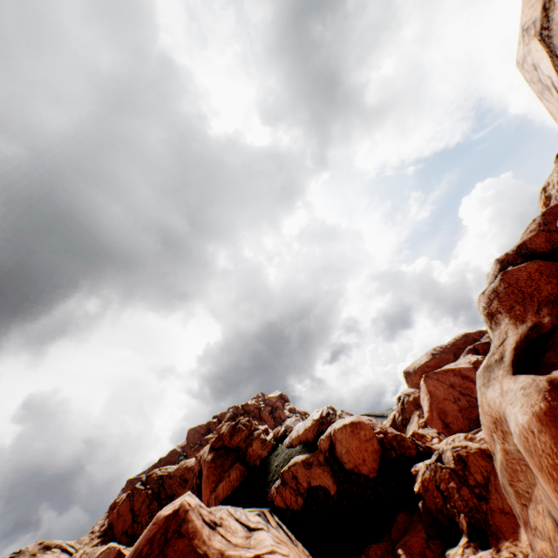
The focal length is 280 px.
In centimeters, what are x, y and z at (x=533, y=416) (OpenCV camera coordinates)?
(508, 275, 558)

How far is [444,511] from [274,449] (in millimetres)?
25663

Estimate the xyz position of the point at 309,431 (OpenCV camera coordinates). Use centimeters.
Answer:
(370, 1873, 3434)

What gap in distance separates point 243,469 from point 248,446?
2967mm

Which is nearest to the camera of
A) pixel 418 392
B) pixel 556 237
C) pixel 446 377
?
pixel 556 237

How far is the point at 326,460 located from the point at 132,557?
24.7m

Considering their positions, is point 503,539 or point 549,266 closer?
point 549,266

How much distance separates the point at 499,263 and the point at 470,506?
55.4ft

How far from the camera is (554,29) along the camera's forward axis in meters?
5.67

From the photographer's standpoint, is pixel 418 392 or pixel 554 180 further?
pixel 418 392

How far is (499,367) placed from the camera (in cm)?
906

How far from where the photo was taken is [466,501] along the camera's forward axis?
1881 centimetres

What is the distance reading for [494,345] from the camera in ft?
32.8

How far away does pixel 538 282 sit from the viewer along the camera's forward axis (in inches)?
419

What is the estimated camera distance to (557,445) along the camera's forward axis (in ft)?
16.6

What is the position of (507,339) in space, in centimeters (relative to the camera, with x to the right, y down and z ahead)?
(783, 207, 955)

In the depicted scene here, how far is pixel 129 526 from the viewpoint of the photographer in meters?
48.5

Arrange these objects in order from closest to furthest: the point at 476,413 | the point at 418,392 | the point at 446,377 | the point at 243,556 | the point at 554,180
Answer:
the point at 243,556, the point at 554,180, the point at 476,413, the point at 446,377, the point at 418,392

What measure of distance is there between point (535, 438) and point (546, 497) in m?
1.68

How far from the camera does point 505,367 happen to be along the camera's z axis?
8.80 m

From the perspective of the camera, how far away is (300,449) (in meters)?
34.8

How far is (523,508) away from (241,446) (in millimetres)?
43494

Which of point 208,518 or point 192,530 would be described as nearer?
point 192,530
